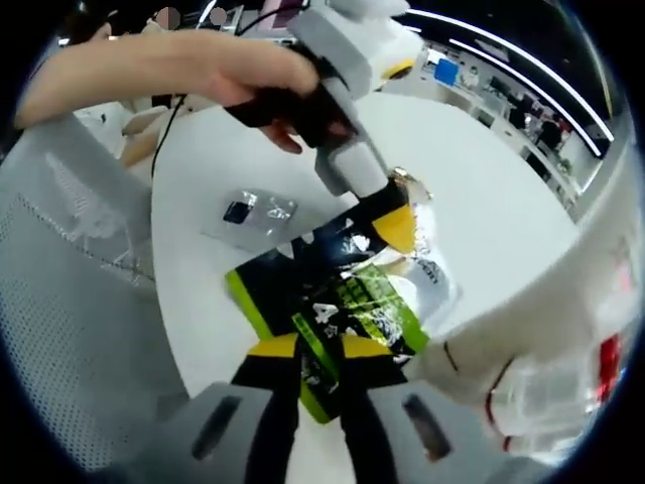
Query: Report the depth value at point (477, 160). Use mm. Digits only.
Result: 333
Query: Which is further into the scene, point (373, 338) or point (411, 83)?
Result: point (411, 83)
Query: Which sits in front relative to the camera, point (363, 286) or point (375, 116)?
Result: point (363, 286)
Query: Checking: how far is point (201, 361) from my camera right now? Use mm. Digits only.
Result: 104
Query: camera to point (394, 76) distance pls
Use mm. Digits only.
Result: 105
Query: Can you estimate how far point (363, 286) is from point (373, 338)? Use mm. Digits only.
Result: 36
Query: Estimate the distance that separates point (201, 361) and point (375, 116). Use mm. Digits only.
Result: 445
